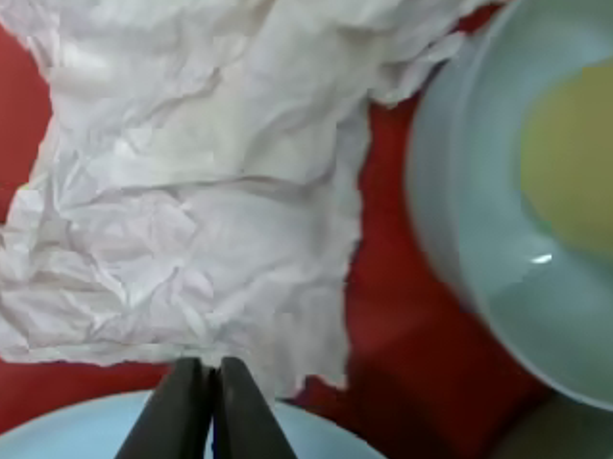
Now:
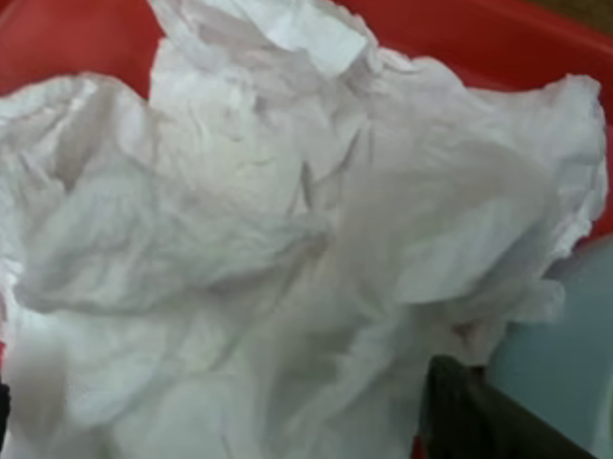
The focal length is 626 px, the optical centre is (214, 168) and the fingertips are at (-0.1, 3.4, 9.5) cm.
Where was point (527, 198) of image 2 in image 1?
out of view
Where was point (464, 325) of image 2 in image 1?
[391, 64]
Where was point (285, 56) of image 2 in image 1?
out of view
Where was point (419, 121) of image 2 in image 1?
out of view
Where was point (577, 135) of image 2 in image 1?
out of view
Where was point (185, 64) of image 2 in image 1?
out of view
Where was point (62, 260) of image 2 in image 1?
out of view
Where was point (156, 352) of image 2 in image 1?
[159, 80]
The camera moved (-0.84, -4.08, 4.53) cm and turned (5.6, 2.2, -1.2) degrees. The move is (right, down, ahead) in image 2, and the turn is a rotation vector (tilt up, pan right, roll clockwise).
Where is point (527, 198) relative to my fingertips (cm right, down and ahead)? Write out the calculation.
Match in image 1: out of view, so can't triangulate
Depth ≈ 11.4 cm
Right of the camera = (x - centre x) * depth / focal length = (527 - 214) * 11.4 / 626 = 5.7 cm
Down from the camera = (y - centre y) * depth / focal length = (198 - 168) * 11.4 / 626 = 0.5 cm
Offset = (right, down, depth) - fingertips = (5.7, 0.5, 11.4) - (-0.1, 3.4, 9.5) = (5.8, -2.9, 1.9) cm
Between the fingers? no
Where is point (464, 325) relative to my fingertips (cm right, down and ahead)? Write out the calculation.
Match in image 1: (391, 64)
Lens distortion: small
Without the rotation = (391, 64) rotated by (-5.6, -2.2, 1.2) degrees = (365, 130)
Shift in y = 130 - 325 = -195 px
Pixels from centre = 130 - 168 = -38 px
Depth = (focal length * move down - pixels from centre * move ahead) / shift = (626 * (-4.08) - (-38) * 4.53) / (-195) = (-2554.08 - (-172.14)) / (-195) = -2381.94 / (-195) = 12.2 cm
Right of the camera = (x - centre x) * depth / focal length = (464 - 214) * 12.2 / 626 = 4.9 cm
Down from the camera = (y - centre y) * depth / focal length = (325 - 168) * 12.2 / 626 = 3.1 cm
Offset = (right, down, depth) - fingertips = (4.9, 3.1, 12.2) - (-0.1, 3.4, 9.5) = (5.0, -0.3, 2.7) cm
Between the fingers? no
